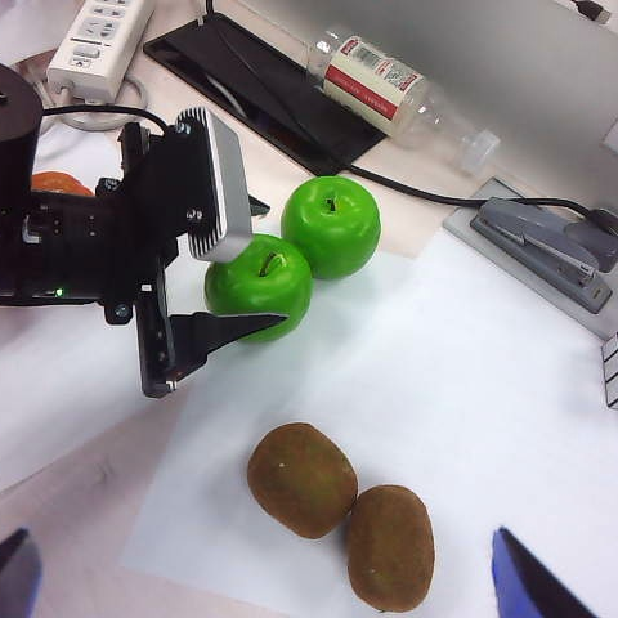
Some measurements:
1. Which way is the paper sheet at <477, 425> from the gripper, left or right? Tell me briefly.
Hmm, right.
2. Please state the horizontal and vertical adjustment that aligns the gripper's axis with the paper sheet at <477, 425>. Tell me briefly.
You'd move 12.3 cm right and 22.6 cm down.
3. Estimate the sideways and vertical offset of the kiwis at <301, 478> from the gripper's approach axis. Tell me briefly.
Move 0.5 cm left and 19.1 cm down.
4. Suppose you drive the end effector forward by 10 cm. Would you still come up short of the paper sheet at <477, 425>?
yes
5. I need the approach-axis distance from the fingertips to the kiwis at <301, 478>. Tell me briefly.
Estimated 18.5 cm.
